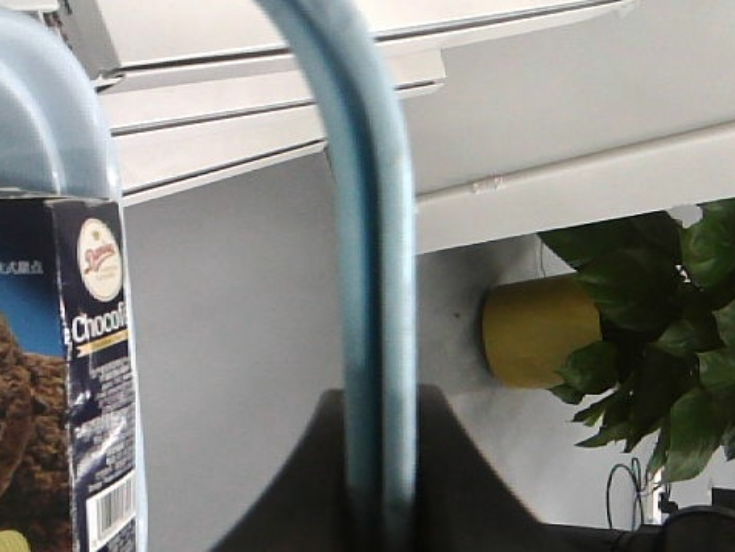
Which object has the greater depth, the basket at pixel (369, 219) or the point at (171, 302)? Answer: The farther one is the point at (171, 302).
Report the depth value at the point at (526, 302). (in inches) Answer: Somewhere near 66.5 inches.
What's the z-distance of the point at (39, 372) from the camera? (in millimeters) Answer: Depth: 213 millimeters.
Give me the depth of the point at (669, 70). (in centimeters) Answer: 107.8 centimeters or so.
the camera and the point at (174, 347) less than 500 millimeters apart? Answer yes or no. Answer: No.
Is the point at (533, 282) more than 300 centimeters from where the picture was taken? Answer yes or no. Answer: No.
